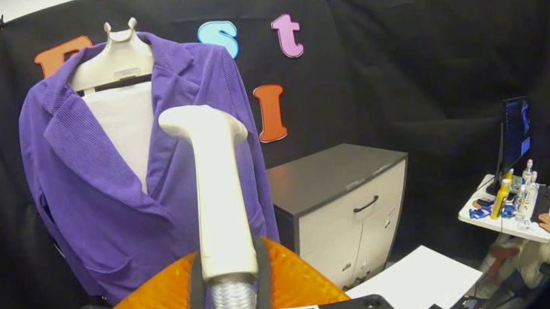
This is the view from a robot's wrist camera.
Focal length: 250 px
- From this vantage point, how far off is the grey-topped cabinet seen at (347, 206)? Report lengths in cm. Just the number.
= 66.9
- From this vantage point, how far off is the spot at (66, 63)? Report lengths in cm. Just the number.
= 29.7
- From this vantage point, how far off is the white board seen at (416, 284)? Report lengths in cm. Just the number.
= 77.9
